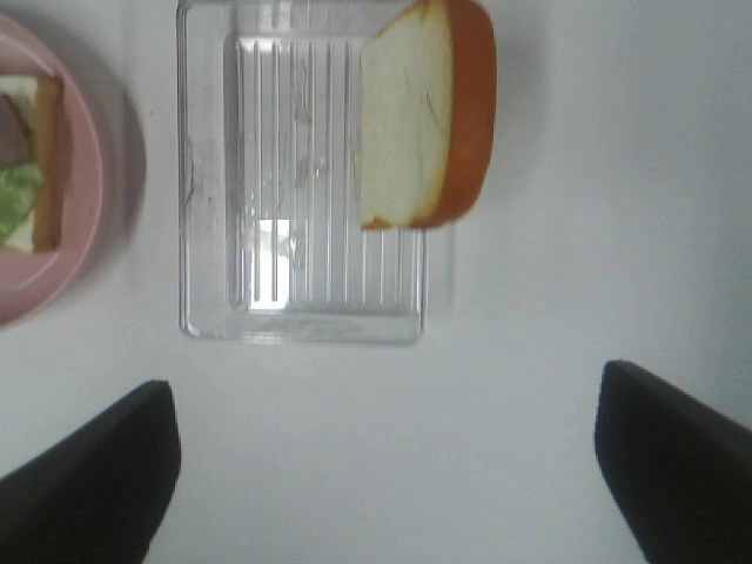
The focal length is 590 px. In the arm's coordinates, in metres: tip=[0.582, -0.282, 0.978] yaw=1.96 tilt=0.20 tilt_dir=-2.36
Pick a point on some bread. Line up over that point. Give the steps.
Bread: at (429, 67)
Going straight down, the gripper lands at: (398, 242)
Error right in the picture ≈ 0.013 m
Error up in the picture ≈ 0.088 m
Picture right, in the arm's axes = (cos(yaw), sin(yaw)) = (cos(1.96), sin(1.96)) = (-0.379, 0.925)
Picture up, in the arm's axes = (-sin(yaw), cos(yaw)) = (-0.925, -0.379)
Move = error right · picture right + error up · picture up = 0.013 · (-0.379, 0.925) + 0.088 · (-0.925, -0.379) = (-0.086, -0.021) m
Goal = tip + move = (0.582, -0.282) + (-0.086, -0.021) = (0.496, -0.303) m
Length of the move = √((-0.086)² + (-0.021)²) = 0.089 m
Lined up before moving (within 0.02 m)? 0.089 ≥ 0.02, so no
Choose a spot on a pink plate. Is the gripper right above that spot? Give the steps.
Pink plate: at (32, 279)
Going straight down, the gripper lands at: (398, 242)
Error right in the picture ≈ -0.228 m
Error up in the picture ≈ -0.026 m
Picture right, in the arm's axes = (cos(yaw), sin(yaw)) = (cos(1.96), sin(1.96)) = (-0.379, 0.925)
Picture up, in the arm's axes = (-sin(yaw), cos(yaw)) = (-0.925, -0.379)
Move = error right · picture right + error up · picture up = -0.228 · (-0.379, 0.925) + (-0.026) · (-0.925, -0.379) = (0.110, -0.201) m
Goal = tip + move = (0.582, -0.282) + (0.110, -0.201) = (0.692, -0.483) m
Length of the move = √(0.110² + (-0.201)²) = 0.229 m
Lined up (within 0.02 m)? 0.229 ≥ 0.02, so no
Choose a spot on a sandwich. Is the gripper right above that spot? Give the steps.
Sandwich: at (29, 99)
Going straight down, the gripper lands at: (398, 242)
Error right in the picture ≈ -0.215 m
Error up in the picture ≈ 0.082 m
Picture right, in the arm's axes = (cos(yaw), sin(yaw)) = (cos(1.96), sin(1.96)) = (-0.379, 0.925)
Picture up, in the arm's axes = (-sin(yaw), cos(yaw)) = (-0.925, -0.379)
Move = error right · picture right + error up · picture up = -0.215 · (-0.379, 0.925) + 0.082 · (-0.925, -0.379) = (0.006, -0.230) m
Goal = tip + move = (0.582, -0.282) + (0.006, -0.230) = (0.588, -0.512) m
Length of the move = √(0.006² + (-0.230)²) = 0.230 m
Lined up (within 0.02 m)? 0.230 ≥ 0.02, so no
